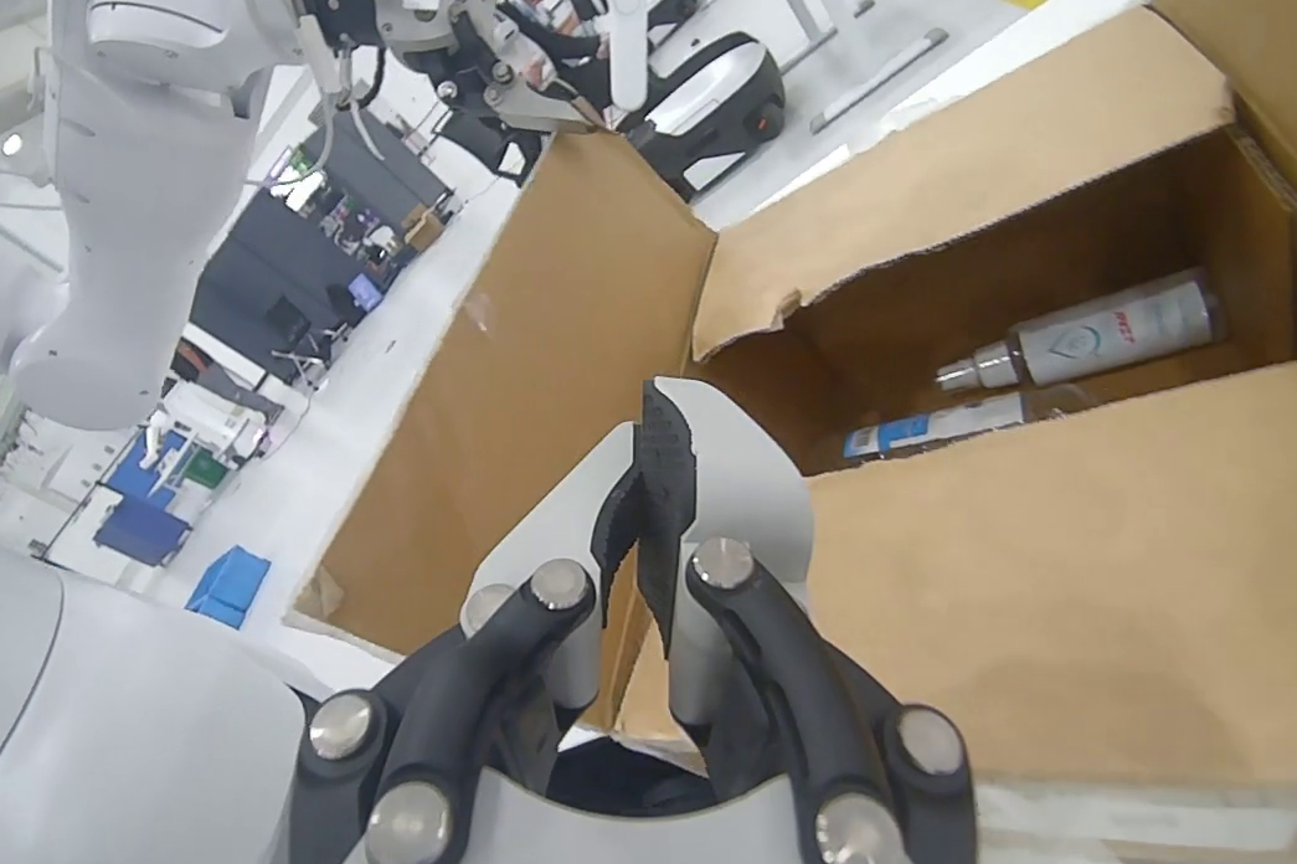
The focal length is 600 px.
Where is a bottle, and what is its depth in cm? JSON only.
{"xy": [1169, 314], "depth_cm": 27.5}
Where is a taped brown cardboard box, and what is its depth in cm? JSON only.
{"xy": [1185, 615], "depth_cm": 13.2}
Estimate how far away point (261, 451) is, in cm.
446.7
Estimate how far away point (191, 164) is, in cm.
35.0
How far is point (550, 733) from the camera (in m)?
0.085
